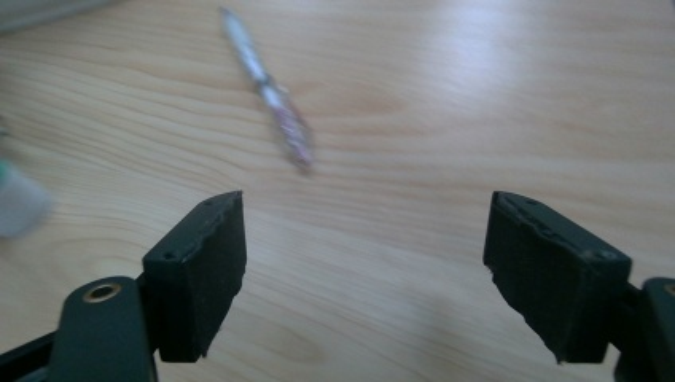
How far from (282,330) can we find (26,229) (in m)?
0.126

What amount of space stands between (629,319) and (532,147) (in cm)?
12.1

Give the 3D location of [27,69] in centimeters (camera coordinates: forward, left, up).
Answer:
(21.8, 19.6, 7.7)

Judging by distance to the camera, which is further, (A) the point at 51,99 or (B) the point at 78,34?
(B) the point at 78,34

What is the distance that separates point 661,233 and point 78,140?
0.276m

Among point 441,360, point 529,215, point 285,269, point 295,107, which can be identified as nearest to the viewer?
point 529,215

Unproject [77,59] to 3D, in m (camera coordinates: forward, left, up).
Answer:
(0.222, 0.168, 0.085)

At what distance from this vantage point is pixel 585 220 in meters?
0.145

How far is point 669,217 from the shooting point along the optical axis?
143mm

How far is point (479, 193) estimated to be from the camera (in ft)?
0.505

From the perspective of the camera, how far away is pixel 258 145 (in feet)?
0.574

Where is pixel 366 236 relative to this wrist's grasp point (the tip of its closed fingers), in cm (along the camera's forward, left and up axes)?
(3.3, -0.4, -1.3)

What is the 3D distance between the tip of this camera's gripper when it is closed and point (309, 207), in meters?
0.046

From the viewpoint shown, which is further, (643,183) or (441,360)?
(643,183)

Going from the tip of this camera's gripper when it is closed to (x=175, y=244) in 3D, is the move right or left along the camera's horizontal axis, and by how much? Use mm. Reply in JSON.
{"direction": "left", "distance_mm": 41}

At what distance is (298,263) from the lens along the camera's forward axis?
140 millimetres

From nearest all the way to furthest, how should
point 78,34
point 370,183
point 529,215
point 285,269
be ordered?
point 529,215
point 285,269
point 370,183
point 78,34

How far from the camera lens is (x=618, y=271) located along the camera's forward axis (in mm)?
62

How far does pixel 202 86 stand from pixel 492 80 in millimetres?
165

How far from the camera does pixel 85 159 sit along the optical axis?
0.574ft

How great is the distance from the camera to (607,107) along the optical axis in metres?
0.178

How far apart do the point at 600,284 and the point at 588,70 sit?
180 millimetres

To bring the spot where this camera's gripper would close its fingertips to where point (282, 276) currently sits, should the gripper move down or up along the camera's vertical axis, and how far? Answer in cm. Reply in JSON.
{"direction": "down", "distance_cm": 2.7}

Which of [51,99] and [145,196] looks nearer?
[145,196]

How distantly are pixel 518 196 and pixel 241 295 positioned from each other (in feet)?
0.338

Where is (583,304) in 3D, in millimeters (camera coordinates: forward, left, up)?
(64, -46, -21)

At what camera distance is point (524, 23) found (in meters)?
0.219
